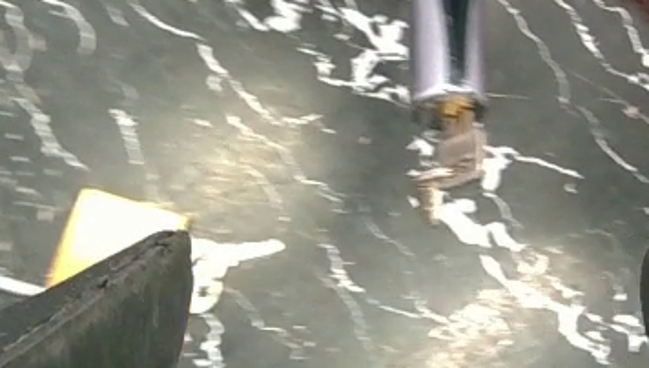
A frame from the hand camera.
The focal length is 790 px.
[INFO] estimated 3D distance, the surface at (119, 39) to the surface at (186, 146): 6 cm.
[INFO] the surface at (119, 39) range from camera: 38 cm.
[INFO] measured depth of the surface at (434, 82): 22 cm.
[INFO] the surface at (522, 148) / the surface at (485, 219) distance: 4 cm.
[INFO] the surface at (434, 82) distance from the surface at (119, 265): 12 cm.
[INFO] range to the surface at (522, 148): 40 cm.
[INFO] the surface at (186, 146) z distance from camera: 38 cm.
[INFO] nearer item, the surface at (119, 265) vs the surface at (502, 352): The surface at (119, 265).
